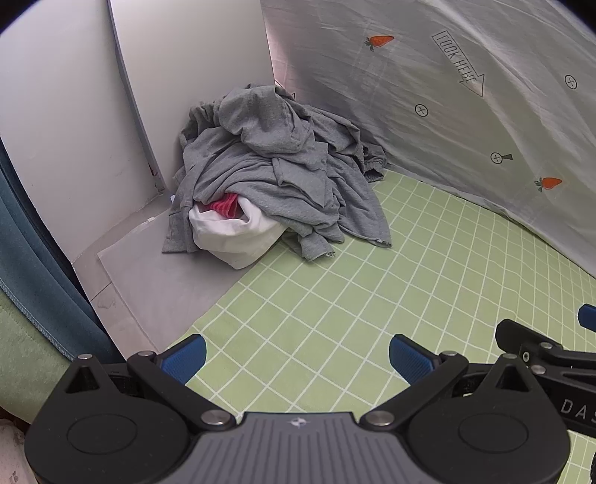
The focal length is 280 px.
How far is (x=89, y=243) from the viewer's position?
1.577 ft

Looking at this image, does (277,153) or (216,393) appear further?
(277,153)

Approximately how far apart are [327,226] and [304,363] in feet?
0.718

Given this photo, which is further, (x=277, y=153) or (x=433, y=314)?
(x=277, y=153)

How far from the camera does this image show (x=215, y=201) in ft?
1.365

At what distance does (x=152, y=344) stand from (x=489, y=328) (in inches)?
19.22

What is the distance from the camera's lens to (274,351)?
1.093ft

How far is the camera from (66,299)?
28.2 centimetres

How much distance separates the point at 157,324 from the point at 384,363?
1.040 feet

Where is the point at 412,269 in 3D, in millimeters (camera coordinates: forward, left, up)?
(411, -180, -5)

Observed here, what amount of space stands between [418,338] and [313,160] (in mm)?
327

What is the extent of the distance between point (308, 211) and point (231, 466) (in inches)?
15.50

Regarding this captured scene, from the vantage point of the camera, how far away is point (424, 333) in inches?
13.30

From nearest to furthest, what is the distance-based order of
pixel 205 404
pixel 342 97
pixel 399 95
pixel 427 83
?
1. pixel 205 404
2. pixel 427 83
3. pixel 399 95
4. pixel 342 97

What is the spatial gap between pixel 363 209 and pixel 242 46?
20.29 inches

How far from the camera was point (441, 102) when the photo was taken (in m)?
0.448

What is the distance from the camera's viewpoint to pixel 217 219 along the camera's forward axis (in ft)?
1.287

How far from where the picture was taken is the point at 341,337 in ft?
1.124

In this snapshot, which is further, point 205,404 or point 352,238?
point 352,238

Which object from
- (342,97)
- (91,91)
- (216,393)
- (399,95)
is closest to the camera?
(216,393)

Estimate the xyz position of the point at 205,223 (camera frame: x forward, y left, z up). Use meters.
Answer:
(0.373, 0.131, 0.061)

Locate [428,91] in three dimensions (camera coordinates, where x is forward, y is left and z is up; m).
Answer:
(0.448, -0.275, 0.369)

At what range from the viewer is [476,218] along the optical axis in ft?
1.622
